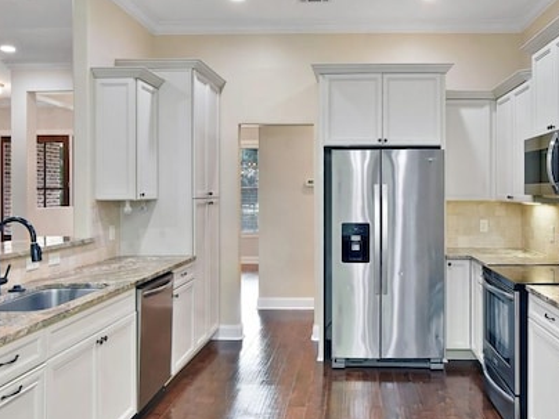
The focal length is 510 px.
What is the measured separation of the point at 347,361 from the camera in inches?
172

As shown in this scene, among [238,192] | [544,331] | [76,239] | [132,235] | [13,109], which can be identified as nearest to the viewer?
[544,331]

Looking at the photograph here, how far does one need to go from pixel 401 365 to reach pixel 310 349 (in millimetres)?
918

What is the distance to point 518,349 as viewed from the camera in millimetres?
2984

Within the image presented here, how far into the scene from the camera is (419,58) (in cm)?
495

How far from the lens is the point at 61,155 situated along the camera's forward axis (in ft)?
28.6

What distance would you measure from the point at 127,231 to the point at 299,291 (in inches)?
110

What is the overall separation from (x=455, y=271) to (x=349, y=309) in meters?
0.96

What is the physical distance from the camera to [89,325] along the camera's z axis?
2713 millimetres

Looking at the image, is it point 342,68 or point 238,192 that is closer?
point 342,68

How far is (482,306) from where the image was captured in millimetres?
3951

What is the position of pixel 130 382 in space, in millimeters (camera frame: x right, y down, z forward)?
(-907, 1055, 3237)

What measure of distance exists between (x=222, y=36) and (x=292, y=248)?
276 centimetres

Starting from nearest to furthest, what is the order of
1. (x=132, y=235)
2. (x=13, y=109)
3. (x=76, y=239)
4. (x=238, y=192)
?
(x=76, y=239), (x=132, y=235), (x=238, y=192), (x=13, y=109)

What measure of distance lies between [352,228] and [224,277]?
64.1 inches

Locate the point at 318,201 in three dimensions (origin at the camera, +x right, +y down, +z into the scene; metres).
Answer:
(0.37, -0.08, 4.68)

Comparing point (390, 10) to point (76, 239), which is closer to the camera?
point (76, 239)

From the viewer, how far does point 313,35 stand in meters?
5.06

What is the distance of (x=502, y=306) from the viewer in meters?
3.26

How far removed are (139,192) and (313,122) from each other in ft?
6.50

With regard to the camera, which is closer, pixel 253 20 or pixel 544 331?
pixel 544 331

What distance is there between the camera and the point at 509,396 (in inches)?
124

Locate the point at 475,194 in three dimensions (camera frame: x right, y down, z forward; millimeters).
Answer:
(1783, -140, 4546)
